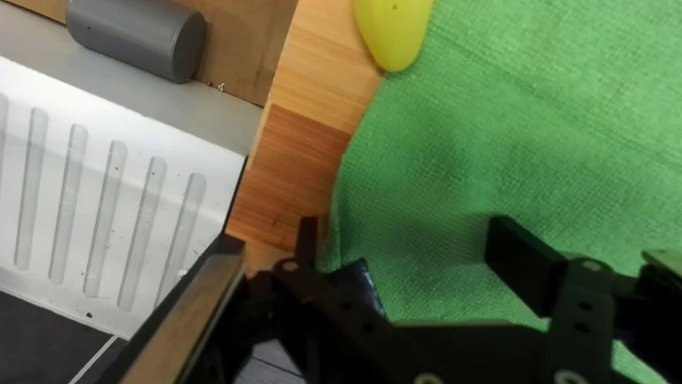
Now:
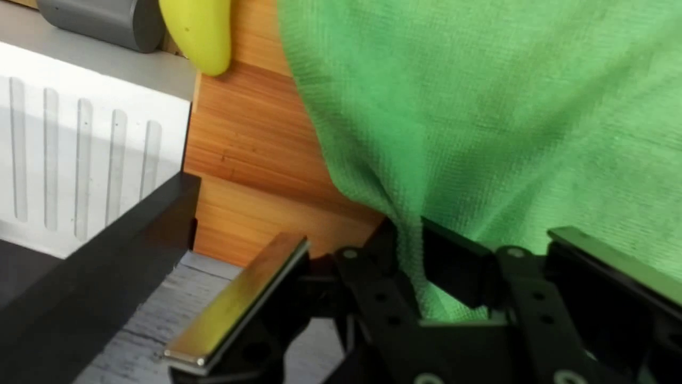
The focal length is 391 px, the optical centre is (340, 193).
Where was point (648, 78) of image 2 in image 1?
out of view
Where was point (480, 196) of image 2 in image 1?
hidden
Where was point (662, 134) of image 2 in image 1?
out of view
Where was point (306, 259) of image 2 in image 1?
on the gripper
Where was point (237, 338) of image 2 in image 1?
on the gripper
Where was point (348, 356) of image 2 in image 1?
on the gripper
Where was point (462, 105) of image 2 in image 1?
[562, 206]
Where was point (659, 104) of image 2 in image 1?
out of view
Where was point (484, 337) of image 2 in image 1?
on the gripper
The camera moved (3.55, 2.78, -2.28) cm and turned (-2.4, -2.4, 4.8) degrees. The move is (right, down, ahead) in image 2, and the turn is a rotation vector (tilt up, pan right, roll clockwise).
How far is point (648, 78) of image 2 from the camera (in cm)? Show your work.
Same point in image 1: out of view, so can't triangulate
Estimated depth ≈ 15.0 cm
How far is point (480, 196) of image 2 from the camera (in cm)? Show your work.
Same point in image 1: hidden, so can't triangulate
Estimated depth ≈ 16.1 cm
